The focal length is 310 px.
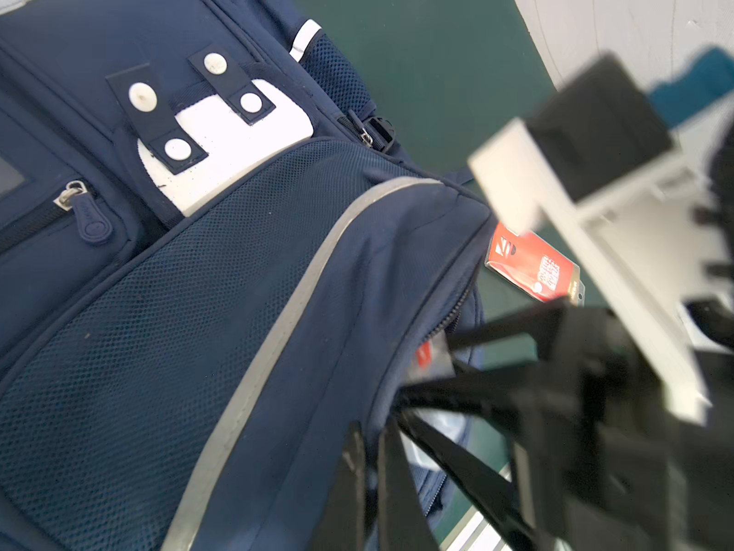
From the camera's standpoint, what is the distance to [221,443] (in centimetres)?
13.5

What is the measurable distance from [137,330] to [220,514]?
8.7 cm

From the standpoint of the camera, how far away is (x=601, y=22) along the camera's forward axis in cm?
47.8

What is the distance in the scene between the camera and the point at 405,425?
5.98 inches

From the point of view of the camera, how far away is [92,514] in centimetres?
12.4

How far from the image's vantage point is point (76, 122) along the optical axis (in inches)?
6.51

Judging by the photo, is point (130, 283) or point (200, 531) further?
point (130, 283)

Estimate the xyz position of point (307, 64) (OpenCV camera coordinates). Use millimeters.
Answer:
(-50, -165, 253)

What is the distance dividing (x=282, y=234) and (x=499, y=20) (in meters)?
0.549

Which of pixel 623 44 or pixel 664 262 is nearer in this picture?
pixel 664 262

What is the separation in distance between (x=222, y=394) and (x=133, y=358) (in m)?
0.045

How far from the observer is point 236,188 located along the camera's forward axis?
180 millimetres

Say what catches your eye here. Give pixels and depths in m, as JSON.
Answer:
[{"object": "flat red packet", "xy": [533, 267], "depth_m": 0.417}]

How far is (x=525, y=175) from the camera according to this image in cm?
9.4

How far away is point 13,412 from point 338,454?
0.131 m

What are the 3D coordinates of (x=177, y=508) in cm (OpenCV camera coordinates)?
(-8.0, 9.1, 13.2)

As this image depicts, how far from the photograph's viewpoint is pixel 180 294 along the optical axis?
0.525 feet

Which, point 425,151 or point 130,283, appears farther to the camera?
point 425,151
